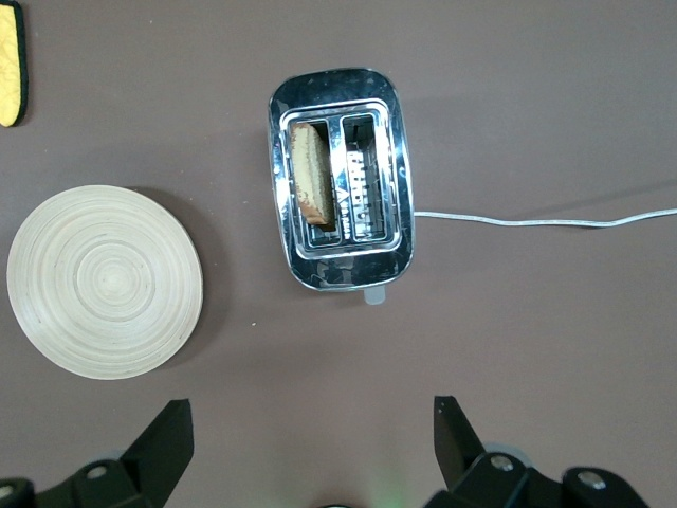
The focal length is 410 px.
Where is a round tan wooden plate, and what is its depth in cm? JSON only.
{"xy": [104, 274], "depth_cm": 65.5}
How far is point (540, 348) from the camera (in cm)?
66.3
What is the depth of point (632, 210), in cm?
64.0
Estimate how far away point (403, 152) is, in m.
0.463
